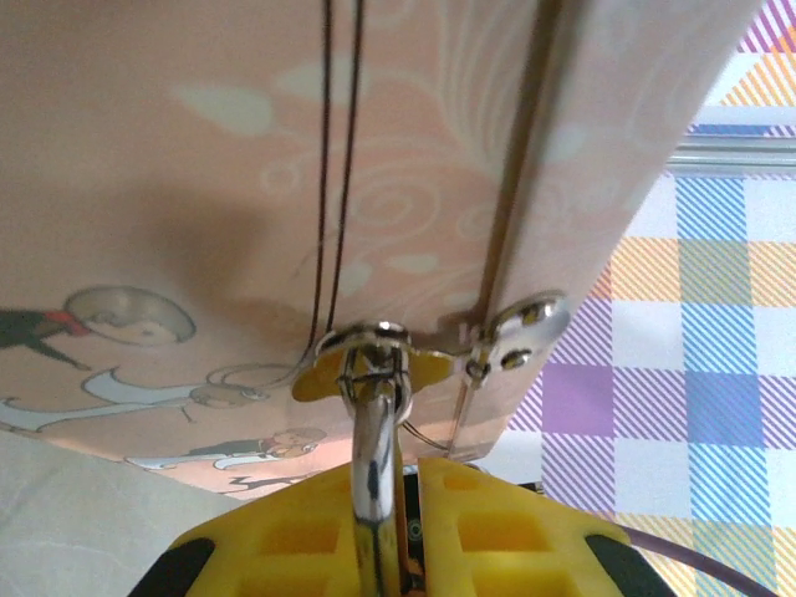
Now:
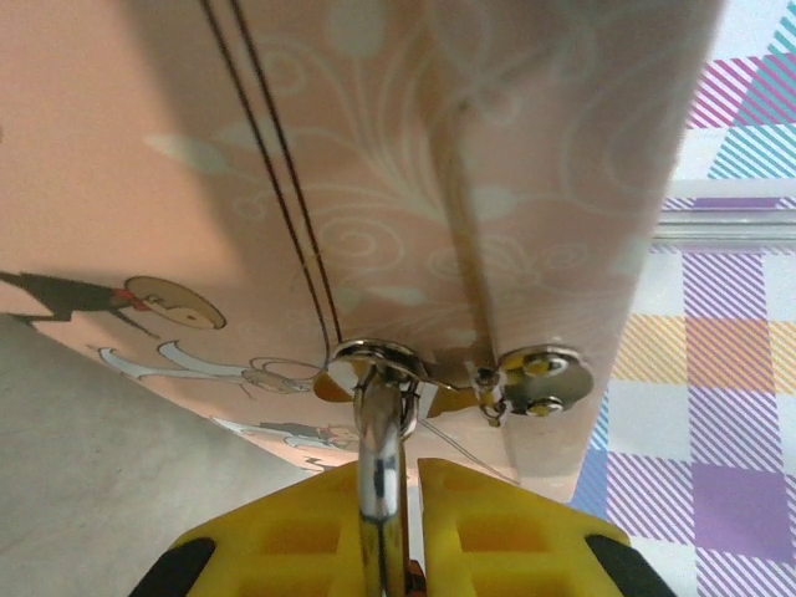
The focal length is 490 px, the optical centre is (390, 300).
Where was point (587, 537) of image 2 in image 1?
on the gripper
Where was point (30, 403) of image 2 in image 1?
out of view
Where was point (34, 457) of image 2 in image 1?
out of view
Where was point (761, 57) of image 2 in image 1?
out of view
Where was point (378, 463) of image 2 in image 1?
moved
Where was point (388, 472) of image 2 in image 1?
moved
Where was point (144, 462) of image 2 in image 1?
out of view
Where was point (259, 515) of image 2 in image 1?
on the gripper
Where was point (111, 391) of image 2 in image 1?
out of view
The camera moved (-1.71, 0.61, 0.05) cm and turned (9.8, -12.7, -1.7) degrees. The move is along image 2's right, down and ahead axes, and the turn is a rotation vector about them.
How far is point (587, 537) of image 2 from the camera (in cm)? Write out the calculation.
In image 1: it moves with the camera, so can't triangulate
Depth by eye ≈ 6.2 cm
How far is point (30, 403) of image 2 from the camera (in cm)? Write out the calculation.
In image 1: out of view, so can't triangulate
Depth by eye ≈ 9.3 cm
